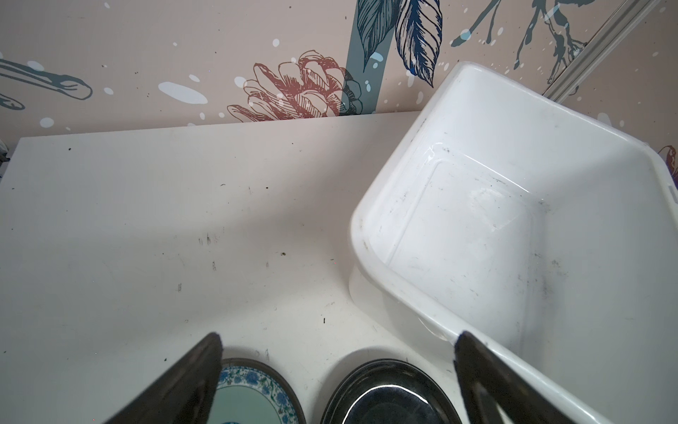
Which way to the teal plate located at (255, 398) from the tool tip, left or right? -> left
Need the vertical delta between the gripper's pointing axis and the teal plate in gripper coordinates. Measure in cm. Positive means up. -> -17.0
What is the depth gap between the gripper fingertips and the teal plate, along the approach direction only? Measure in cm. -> 6.7
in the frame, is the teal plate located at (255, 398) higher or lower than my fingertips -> lower
